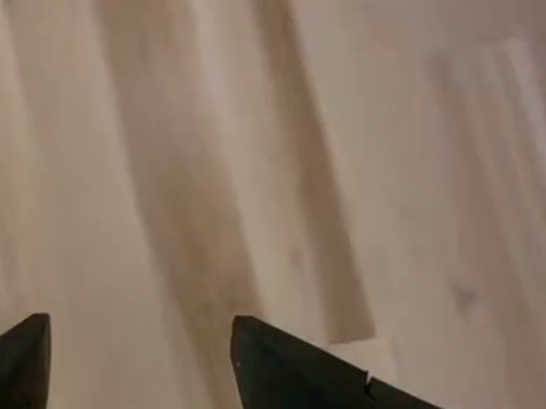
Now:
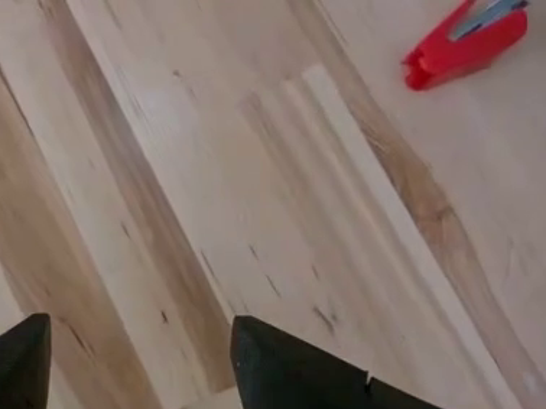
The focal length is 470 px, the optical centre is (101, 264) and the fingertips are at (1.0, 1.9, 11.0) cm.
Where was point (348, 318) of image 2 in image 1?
[485, 297]
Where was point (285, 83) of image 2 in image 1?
[482, 49]
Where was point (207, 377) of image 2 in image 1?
[325, 328]
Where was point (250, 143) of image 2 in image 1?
[427, 104]
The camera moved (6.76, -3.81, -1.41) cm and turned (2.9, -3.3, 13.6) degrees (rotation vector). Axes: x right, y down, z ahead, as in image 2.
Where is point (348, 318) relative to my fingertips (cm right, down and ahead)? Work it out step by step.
Same point in image 1: (485, 297)
Lens distortion: small
Without the rotation = (485, 297) rotated by (-2.9, 3.3, -13.6) degrees = (532, 224)
Disparity in x = 532 − 348 = 184 px
Pixels from centre = 532 − 101 = 431 px
Depth = (focal length × move right − pixels from centre × move ahead) ÷ disparity = (470 × 6.76 − 431 × (-1.41)) ÷ 184 = (3177.2 − (-607.71)) ÷ 184 = 3784.91 ÷ 184 = 20.6 cm
Right of the camera ≈ 11.0 cm
Down from the camera ≈ 2.4 cm
Offset = (right, down, depth) − fingertips = (11.0, 2.4, 20.6) − (1.0, 1.9, 11.0) = (10.0, 0.5, 9.6) cm
Would the fingertips close on that exact spot? no
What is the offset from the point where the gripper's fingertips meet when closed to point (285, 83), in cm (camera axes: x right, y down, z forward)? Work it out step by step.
Same point in image 1: (482, 49)
Lens distortion: small
Without the rotation = (482, 49) rotated by (-2.9, 3.3, -13.6) degrees = (457, -20)
Disparity in x = 457 − 285 = 172 px
Pixels from centre = 457 − 101 = 356 px
Depth = (focal length × move right − pixels from centre × move ahead) ÷ disparity = (470 × 6.76 − 356 × (-1.41)) ÷ 172 = (3177.2 − (-501.96)) ÷ 172 = 3679.16 ÷ 172 = 21.4 cm
Right of the camera = (x − centre x) × depth ÷ focal length = (285 − 101) × 21.4 ÷ 470 = 8.4 cm
Down from the camera = (y − centre y) × depth ÷ focal length = (83 − 264) × 21.4 ÷ 470 = -8.2 cm
Offset = (right, down, depth) − fingertips = (8.4, -8.2, 21.4) − (1.0, 1.9, 11.0) = (7.4, -10.1, 10.4) cm
Would the fingertips close on that exact spot? no
